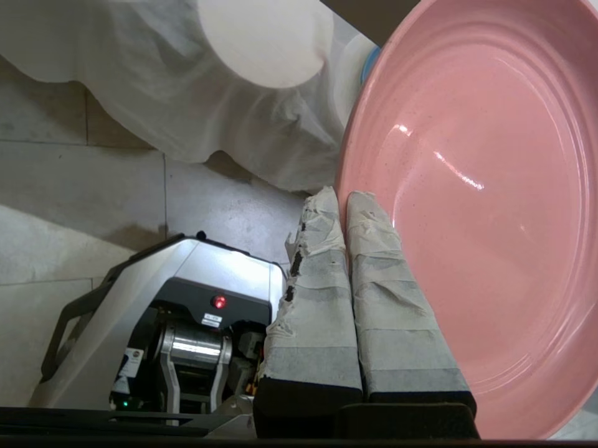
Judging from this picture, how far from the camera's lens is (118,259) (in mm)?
1033

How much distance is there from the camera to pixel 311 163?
33.52 inches

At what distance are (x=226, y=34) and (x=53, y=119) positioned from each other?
0.558m

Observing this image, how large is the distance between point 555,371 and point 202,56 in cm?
62.8

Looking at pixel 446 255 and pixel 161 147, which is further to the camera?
pixel 161 147

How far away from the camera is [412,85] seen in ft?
0.545

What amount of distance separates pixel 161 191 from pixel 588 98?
3.317ft

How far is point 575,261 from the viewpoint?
0.673ft

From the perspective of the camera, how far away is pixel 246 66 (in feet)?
2.159

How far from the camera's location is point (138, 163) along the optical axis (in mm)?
1039

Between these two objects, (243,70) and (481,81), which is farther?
(243,70)

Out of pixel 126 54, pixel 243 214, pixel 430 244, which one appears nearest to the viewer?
pixel 430 244

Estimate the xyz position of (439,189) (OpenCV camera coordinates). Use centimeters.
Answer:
(6.2, -1.5, 17.7)

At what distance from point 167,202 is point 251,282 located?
332 mm

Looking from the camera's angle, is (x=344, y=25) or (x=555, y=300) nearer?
(x=555, y=300)

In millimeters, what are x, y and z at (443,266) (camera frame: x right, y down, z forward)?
(65, 19, 179)

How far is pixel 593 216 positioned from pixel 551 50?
0.286 feet

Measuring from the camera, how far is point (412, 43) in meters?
0.154

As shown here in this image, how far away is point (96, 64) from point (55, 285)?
0.583 metres

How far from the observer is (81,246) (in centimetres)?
99.7

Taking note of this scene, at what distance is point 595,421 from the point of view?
75.98 inches

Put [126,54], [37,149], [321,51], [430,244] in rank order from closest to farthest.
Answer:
[430,244] → [126,54] → [321,51] → [37,149]

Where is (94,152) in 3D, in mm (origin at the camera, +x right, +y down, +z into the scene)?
(-499, -174, 995)
